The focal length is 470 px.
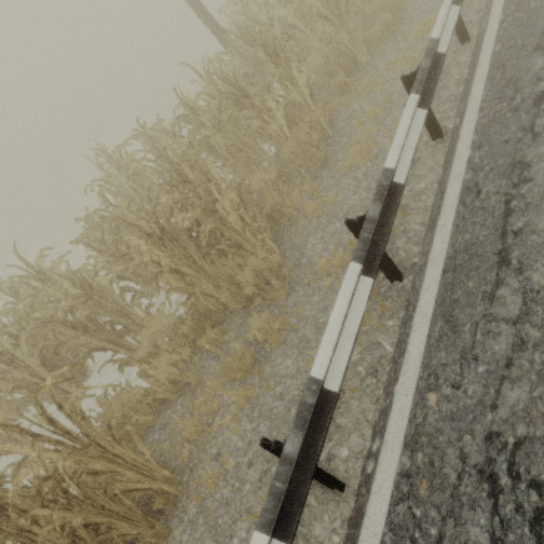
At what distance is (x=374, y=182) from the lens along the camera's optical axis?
5.73 m

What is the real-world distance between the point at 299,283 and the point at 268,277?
0.51 meters

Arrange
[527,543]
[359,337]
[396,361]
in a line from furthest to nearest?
[359,337], [396,361], [527,543]

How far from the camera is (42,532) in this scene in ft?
12.8

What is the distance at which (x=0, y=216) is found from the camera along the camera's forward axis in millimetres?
22708

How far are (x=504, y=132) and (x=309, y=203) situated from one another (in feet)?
8.09

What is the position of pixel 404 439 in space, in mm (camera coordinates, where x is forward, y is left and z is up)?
(3416, -963, -1200)

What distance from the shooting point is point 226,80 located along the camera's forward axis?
26.5ft

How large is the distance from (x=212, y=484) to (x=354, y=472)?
146 centimetres

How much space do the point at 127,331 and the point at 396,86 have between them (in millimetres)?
5257

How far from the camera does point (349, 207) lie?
18.8 feet

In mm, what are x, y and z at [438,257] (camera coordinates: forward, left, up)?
(4201, -1521, 135)

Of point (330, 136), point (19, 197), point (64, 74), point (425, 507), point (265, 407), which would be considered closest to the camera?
point (425, 507)

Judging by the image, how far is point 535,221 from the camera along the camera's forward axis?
147 inches

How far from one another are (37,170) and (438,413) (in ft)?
83.9

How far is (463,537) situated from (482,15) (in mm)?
6683

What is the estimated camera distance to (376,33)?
794 cm

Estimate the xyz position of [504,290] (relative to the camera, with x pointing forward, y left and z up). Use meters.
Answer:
(3.55, -1.81, -0.14)

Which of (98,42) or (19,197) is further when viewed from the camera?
(98,42)

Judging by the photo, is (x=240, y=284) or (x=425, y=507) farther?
(x=240, y=284)

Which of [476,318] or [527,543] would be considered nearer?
[527,543]

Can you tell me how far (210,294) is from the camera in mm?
5720
